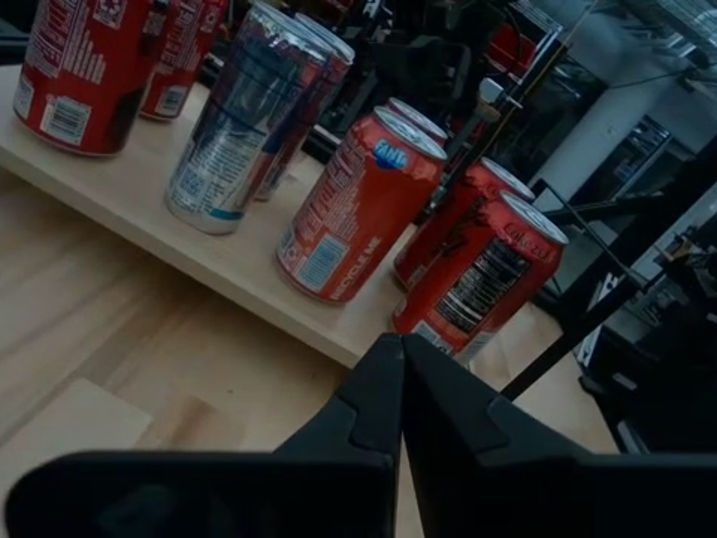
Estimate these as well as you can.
1. Of the point at (x=393, y=339) and the point at (x=383, y=325), which sits deeper in the scene?
the point at (x=383, y=325)
2. Could you estimate how far the point at (x=79, y=165) is from the camera (m)?
around 0.302 meters
3. Depth ordering question: the point at (x=109, y=389) in front of the point at (x=457, y=438) relative to the camera?
no
4. The point at (x=23, y=195) is how far from the camera (m)?
around 0.321 meters
5. So how far away from us is the point at (x=44, y=26) in this picture (m)?
around 0.260 meters
6. Roughly how far is the point at (x=393, y=339) from the point at (x=79, y=165) in the actual scene (m)?
around 0.284 meters
